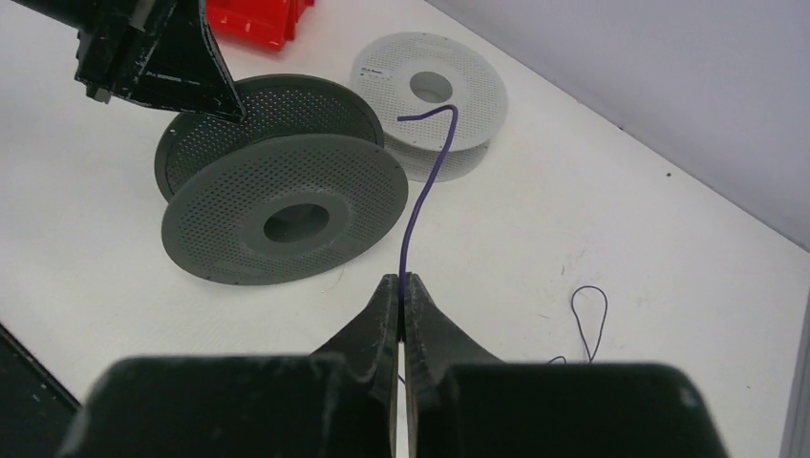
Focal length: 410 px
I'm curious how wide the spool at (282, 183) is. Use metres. About 0.17 metres across.
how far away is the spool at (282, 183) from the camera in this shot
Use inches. Roughly 11 inches from the viewpoint.
